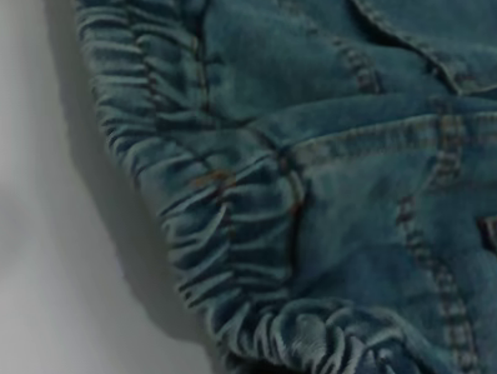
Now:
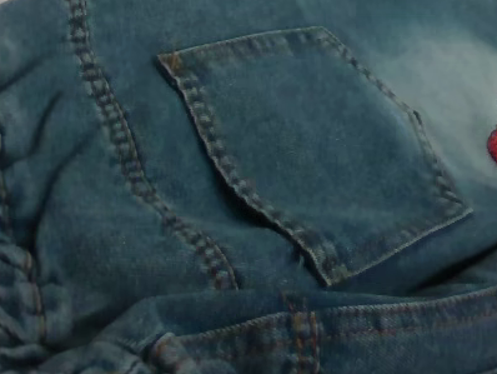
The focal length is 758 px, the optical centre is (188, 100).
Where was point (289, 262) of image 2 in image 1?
[423, 72]
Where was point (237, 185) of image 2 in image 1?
[371, 14]
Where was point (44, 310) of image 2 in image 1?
[208, 84]
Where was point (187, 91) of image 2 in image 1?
out of view
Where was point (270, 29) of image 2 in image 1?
out of view
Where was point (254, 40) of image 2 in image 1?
out of view
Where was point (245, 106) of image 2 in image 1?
out of view
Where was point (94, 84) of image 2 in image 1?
out of view
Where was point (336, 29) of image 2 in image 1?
out of view
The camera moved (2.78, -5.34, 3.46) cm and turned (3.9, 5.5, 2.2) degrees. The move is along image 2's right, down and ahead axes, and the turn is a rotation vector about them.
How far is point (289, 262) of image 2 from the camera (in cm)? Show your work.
Match in image 1: (423, 72)
Lens distortion: small
With the camera's turn undone = (423, 72) rotated by (-3.9, -5.5, -2.2) degrees = (345, 116)
Disparity in y = 116 - 262 = -146 px
Pixels from centre = 116 - 100 = 16 px
Depth = (focal length × move down - pixels from centre × move ahead) / disparity = (758 × (-5.34) - 16 × 3.46) / (-146) = (-4047.72 - 55.36) / (-146) = -4103.08 / (-146) = 28.1 cm
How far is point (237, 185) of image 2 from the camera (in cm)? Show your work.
Match in image 1: (371, 14)
Lens distortion: small
With the camera's turn undone = (371, 14) rotated by (-3.9, -5.5, -2.2) degrees = (292, 62)
Disparity in y = 62 - 185 = -123 px
Pixels from centre = 62 - 100 = -38 px
Depth = (focal length × move down - pixels from centre × move ahead) / disparity = (758 × (-5.34) - (-38) × 3.46) / (-123) = (-4047.72 - (-131.48)) / (-123) = -3916.24 / (-123) = 31.8 cm
